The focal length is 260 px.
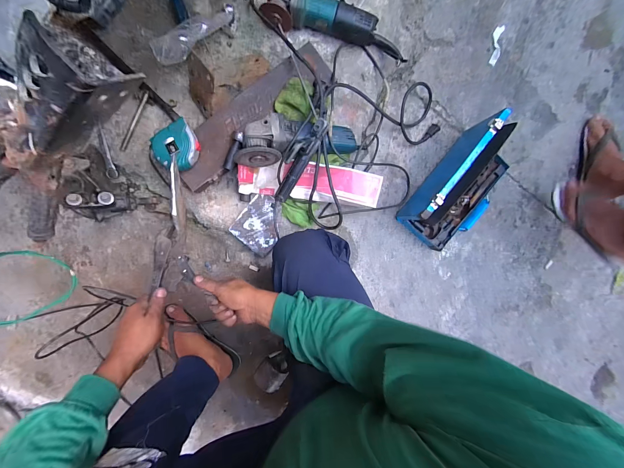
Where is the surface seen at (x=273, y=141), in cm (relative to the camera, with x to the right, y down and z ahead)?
(-8.0, -19.1, 54.6)

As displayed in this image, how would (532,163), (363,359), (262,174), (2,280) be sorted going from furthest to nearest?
(532,163) > (2,280) > (262,174) > (363,359)

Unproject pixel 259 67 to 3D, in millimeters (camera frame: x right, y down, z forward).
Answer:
(-125, -397, 631)

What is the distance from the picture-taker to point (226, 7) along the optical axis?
63.7cm

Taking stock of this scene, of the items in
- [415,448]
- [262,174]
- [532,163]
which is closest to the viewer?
[415,448]

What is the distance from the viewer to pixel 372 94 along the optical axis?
71.4 cm

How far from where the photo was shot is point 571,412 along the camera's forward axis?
6.31 inches

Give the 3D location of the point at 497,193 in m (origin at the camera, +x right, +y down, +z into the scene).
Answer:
(0.571, -0.123, 0.813)

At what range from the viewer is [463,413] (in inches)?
7.53

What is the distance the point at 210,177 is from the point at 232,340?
0.443 meters

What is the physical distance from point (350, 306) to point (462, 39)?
84.8cm

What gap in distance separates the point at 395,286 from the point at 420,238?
159 millimetres

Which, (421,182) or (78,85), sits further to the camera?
(421,182)

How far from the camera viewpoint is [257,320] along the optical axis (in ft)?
1.532

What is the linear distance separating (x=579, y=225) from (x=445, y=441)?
0.852 meters

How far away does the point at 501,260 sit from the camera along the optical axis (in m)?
0.836

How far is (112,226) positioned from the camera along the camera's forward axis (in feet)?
2.238

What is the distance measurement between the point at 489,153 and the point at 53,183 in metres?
0.783

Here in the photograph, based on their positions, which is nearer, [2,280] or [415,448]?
[415,448]

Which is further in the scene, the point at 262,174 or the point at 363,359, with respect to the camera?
the point at 262,174

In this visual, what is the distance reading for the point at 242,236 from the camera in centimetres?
67.0

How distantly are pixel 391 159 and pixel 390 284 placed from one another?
0.361m

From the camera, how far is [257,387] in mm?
756
